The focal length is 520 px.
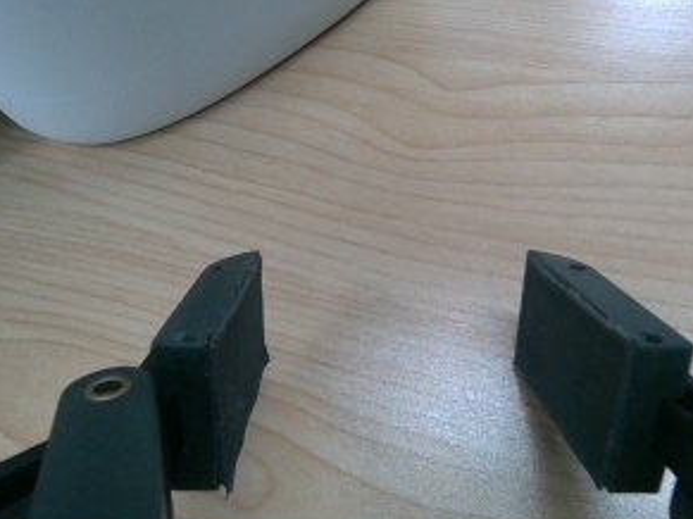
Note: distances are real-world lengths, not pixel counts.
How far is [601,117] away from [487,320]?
0.225 feet

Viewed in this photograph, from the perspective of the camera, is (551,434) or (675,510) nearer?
(675,510)

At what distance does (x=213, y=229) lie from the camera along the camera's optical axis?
14.1 centimetres

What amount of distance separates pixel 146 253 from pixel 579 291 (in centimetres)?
10.9

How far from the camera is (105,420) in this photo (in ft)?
0.20

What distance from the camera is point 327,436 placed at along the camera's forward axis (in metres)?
0.10

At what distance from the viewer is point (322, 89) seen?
164 millimetres

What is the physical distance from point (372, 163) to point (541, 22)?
76 mm

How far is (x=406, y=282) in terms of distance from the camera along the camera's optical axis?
0.12m

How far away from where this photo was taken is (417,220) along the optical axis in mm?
131

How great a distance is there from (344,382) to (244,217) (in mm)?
55

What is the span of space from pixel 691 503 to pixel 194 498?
8.5cm

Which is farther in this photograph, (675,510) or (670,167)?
(670,167)

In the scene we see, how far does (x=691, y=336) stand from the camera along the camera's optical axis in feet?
0.34

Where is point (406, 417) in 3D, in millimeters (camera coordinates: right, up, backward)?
(12, -32, -105)

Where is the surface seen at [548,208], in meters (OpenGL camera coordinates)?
(0.050, 0.013, -0.127)

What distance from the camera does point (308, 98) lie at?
0.533 feet

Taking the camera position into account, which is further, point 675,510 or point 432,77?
point 432,77

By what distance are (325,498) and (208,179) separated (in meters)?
0.09

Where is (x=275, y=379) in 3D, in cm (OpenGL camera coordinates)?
(-1.6, -2.7, -11.4)

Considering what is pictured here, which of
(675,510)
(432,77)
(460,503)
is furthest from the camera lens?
(432,77)

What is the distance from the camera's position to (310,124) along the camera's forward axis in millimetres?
156

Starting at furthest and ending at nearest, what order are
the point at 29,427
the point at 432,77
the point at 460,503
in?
the point at 432,77 → the point at 29,427 → the point at 460,503
